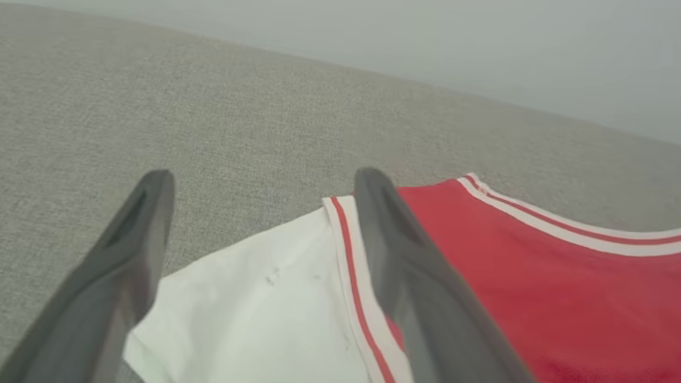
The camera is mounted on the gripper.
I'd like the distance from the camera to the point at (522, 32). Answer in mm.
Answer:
Roughly 566mm.
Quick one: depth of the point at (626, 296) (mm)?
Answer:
Roughly 256mm.
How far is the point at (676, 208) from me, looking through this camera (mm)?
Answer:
Roughly 363mm.
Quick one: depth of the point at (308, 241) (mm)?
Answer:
Roughly 237mm.
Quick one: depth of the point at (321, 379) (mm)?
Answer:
Roughly 187mm.
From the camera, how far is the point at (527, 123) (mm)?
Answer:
Roughly 410mm.
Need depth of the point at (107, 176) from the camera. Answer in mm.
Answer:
Roughly 236mm.
